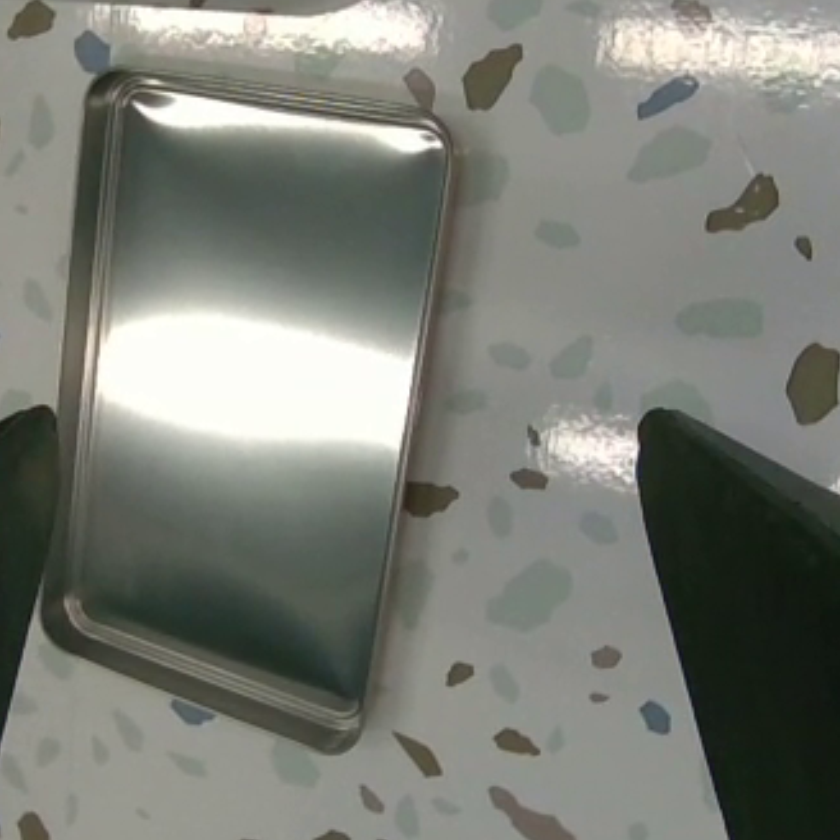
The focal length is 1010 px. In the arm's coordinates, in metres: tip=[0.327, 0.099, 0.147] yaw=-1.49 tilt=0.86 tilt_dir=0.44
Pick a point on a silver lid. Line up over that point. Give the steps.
Silver lid: pixel (259, 323)
Where the gripper would land: (542, 338)
Offset right in the picture ≈ -0.085 m
Offset up in the picture ≈ 0.001 m
Picture right, in the arm's axes = (cos(yaw), sin(yaw)) = (cos(-1.49), sin(-1.49)) = (0.081, -0.997)
Picture up, in the arm's axes = (-sin(yaw), cos(yaw)) = (0.997, 0.081)
Move = offset right * picture right + offset up * picture up = -0.085 * (0.081, -0.997) + 0.001 * (0.997, 0.081) = (-0.006, 0.085) m
New position = tip + move = (0.327, 0.099) + (-0.006, 0.085) = (0.321, 0.184) m
Distance to move = sqrt((-0.006)^2 + 0.085^2) = 0.085 m
Lined up before the move (within 0.02 m)? 0.085 >= 0.02, so no
